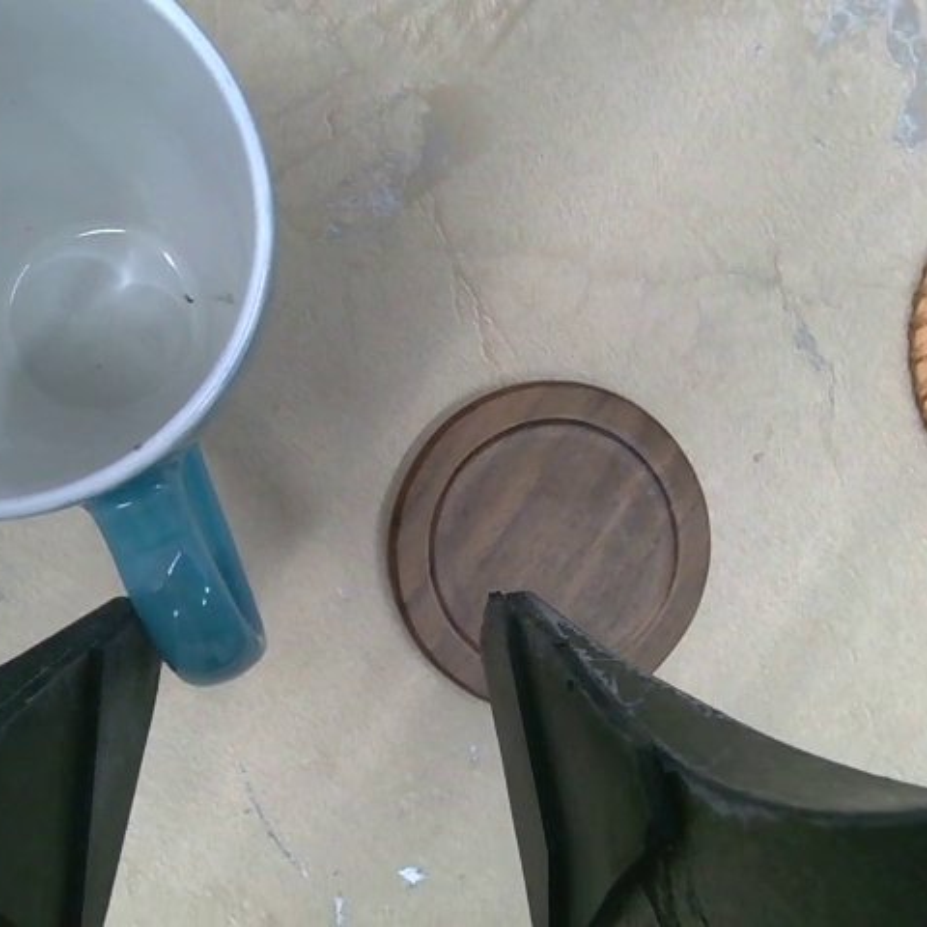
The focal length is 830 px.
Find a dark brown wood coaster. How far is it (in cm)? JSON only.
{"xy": [553, 510], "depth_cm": 22.5}
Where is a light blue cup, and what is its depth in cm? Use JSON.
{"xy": [35, 226], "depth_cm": 18.1}
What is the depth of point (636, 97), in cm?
23.0
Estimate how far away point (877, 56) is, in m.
0.238
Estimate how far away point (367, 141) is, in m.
0.221
